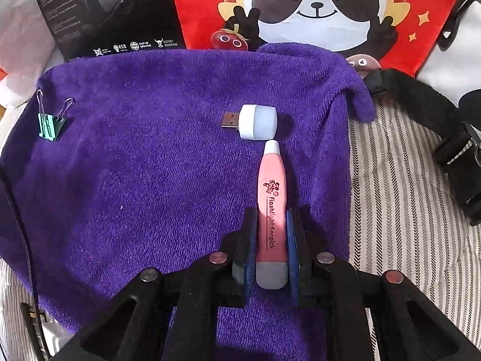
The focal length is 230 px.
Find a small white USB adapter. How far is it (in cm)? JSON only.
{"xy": [256, 122], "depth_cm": 13.6}
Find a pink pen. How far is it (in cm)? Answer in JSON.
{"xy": [270, 267], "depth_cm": 10.5}
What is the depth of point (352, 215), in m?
0.135
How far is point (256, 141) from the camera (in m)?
0.150
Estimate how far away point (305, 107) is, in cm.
15.2
